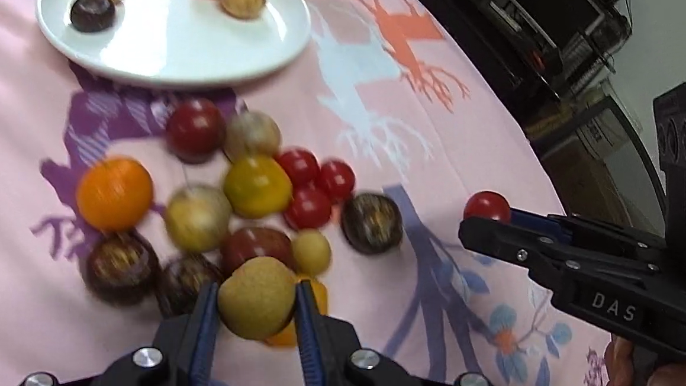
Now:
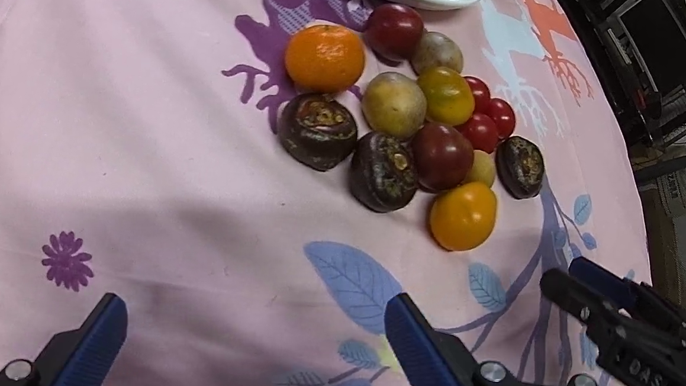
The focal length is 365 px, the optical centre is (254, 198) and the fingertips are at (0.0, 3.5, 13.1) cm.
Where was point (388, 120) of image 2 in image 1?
[186, 240]
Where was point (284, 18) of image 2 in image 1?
[84, 149]
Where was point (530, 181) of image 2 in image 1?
[382, 238]
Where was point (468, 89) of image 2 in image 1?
[281, 173]
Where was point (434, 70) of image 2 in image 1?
[243, 159]
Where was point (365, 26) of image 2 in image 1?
[166, 131]
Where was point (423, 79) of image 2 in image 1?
[232, 174]
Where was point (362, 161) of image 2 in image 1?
[162, 295]
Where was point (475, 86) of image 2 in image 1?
[297, 159]
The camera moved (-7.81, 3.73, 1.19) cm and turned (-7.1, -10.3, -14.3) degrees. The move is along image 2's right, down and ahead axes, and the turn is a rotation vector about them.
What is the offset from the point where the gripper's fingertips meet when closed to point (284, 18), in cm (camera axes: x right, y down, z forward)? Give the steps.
Same point in image 1: (84, 149)
Lens distortion: too large to triangulate
Depth ≈ 22.3 cm
Right of the camera ≈ 2.0 cm
Down from the camera ≈ -12.1 cm
From the fingertips = (right, down, depth) - fingertips = (2.0, -12.1, 22.3) - (0.0, 3.5, 13.1) = (2.0, -15.6, 9.2) cm
If I closed now, would that point be between the fingertips? no
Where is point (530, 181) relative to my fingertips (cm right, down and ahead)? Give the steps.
Same point in image 1: (382, 238)
Lens distortion: too large to triangulate
Depth ≈ 21.0 cm
Right of the camera ≈ 20.2 cm
Down from the camera ≈ -1.2 cm
From the fingertips = (right, down, depth) - fingertips = (20.2, -1.2, 21.0) - (0.0, 3.5, 13.1) = (20.2, -4.7, 7.9) cm
If I closed now, would that point be between the fingertips? no
